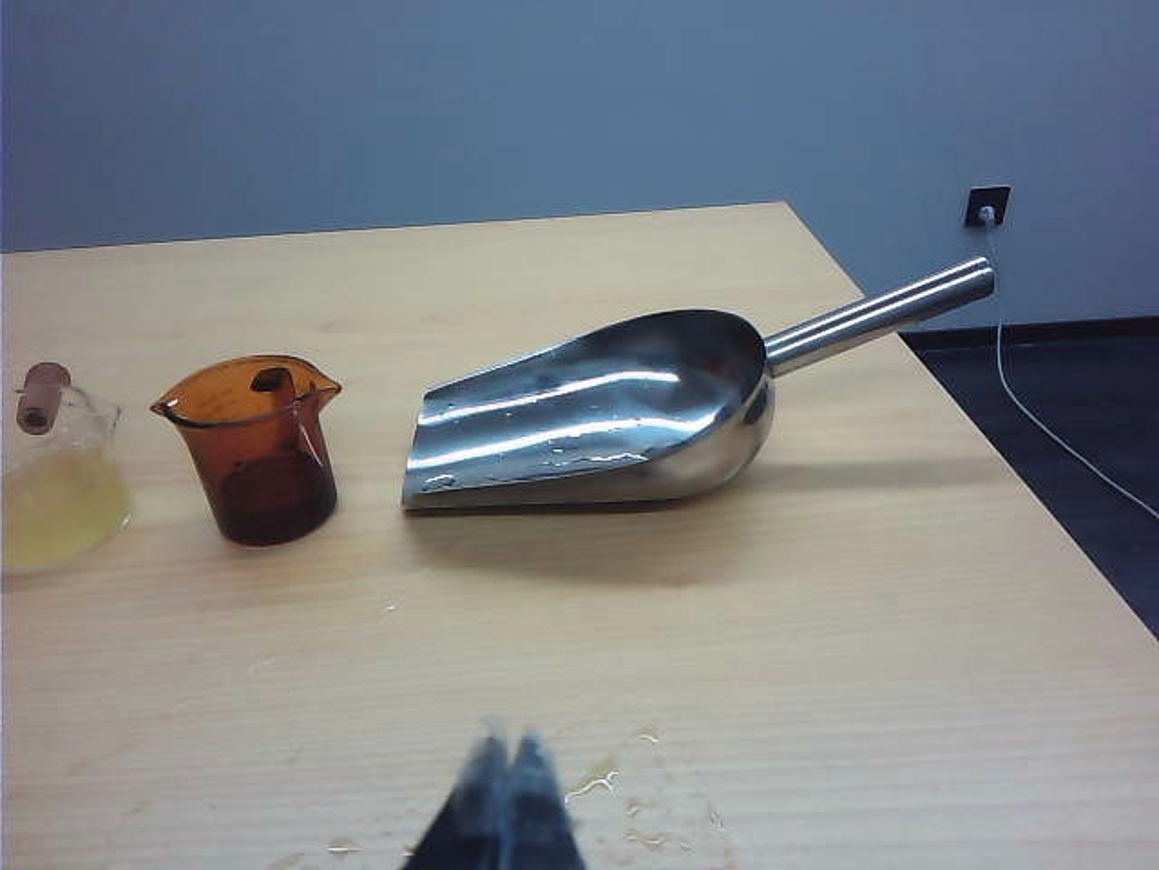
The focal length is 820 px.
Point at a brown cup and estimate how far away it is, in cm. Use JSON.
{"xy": [254, 448], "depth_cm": 32.3}
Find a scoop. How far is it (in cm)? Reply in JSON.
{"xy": [607, 406], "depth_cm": 38.0}
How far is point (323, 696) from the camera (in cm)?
27.4
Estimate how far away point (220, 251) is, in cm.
65.1
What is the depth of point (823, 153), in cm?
170.0
